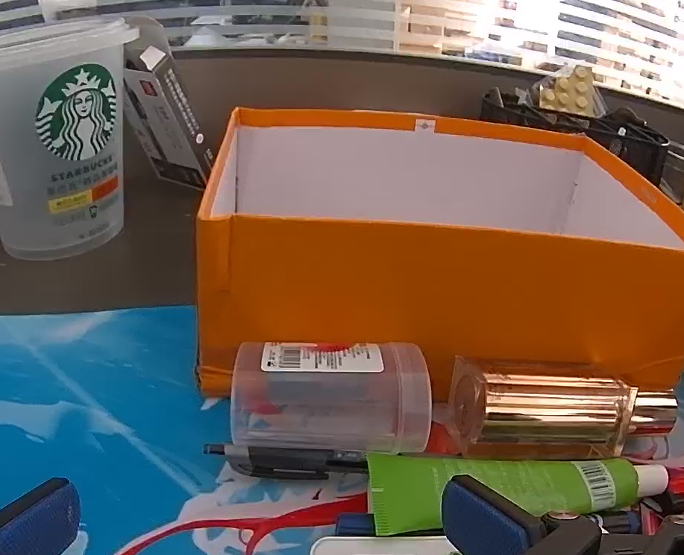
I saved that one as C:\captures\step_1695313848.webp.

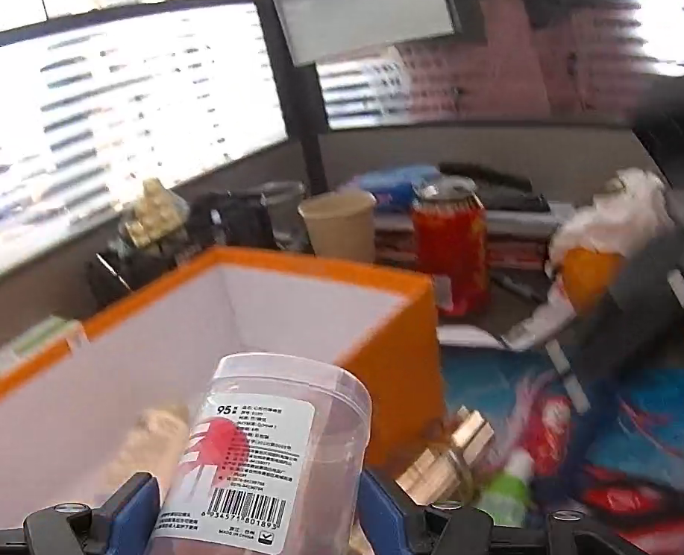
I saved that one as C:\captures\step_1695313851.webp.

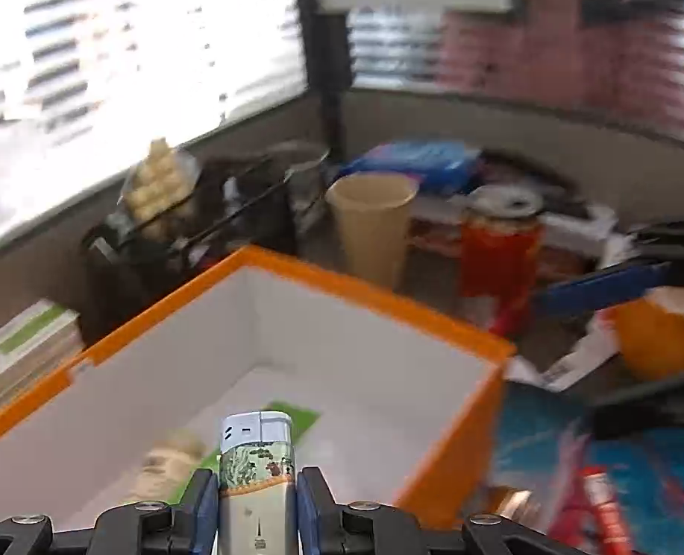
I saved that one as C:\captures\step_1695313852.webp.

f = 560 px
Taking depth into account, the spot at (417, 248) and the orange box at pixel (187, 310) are 296 millimeters apart.
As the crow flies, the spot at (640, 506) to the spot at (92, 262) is 428 millimeters.
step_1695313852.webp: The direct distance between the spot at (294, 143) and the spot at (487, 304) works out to 314 millimeters.
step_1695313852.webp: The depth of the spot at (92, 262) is 396 millimeters.
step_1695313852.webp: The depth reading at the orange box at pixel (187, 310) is 349 millimeters.
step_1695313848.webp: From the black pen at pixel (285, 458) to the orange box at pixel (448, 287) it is 109 millimeters.
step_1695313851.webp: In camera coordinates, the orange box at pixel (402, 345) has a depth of 306 millimeters.
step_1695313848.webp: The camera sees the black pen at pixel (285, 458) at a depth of 226 millimeters.
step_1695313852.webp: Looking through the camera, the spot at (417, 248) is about 580 millimeters away.
